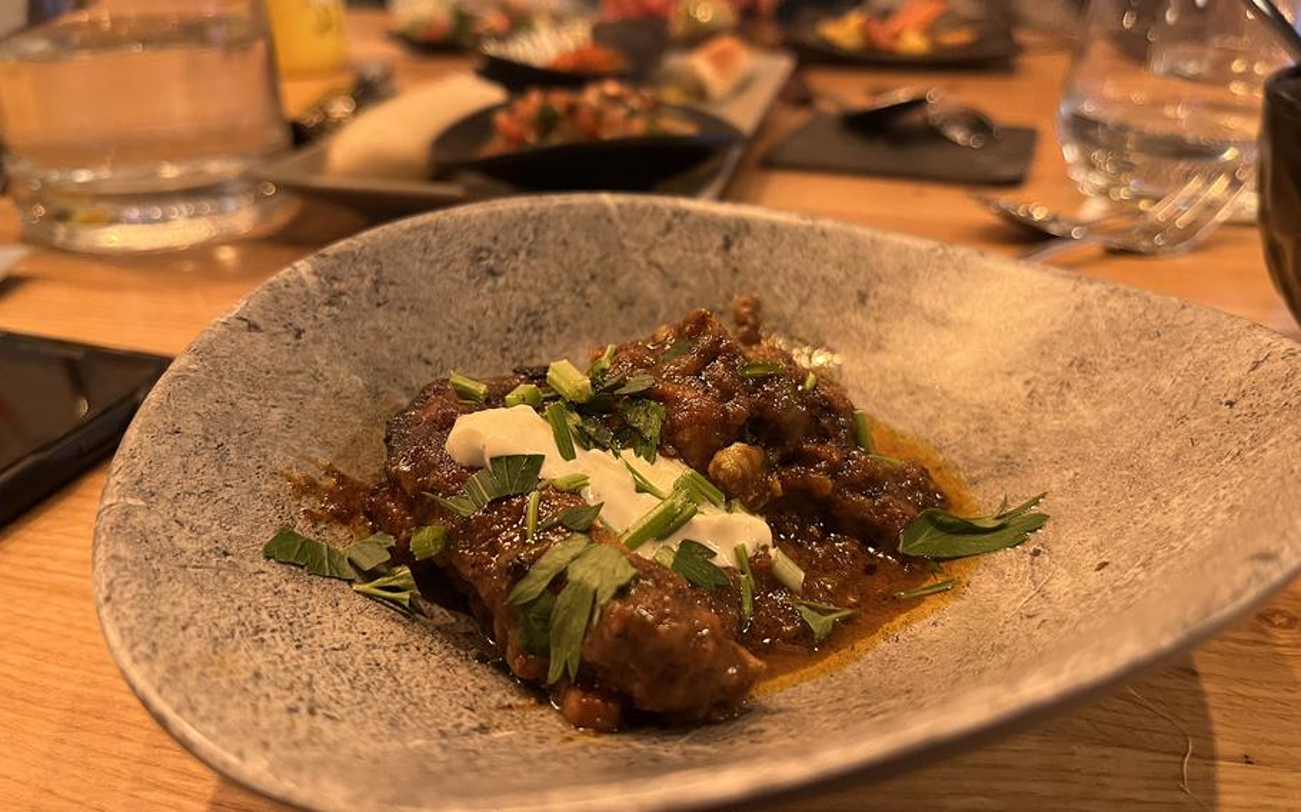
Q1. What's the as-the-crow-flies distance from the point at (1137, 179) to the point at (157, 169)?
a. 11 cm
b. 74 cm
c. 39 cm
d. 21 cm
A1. c

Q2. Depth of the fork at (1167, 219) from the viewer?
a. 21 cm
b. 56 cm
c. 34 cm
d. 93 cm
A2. b

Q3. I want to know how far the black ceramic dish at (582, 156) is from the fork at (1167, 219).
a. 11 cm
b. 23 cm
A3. b

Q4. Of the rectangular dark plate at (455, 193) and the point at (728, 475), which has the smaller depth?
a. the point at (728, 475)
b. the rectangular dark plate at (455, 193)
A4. a

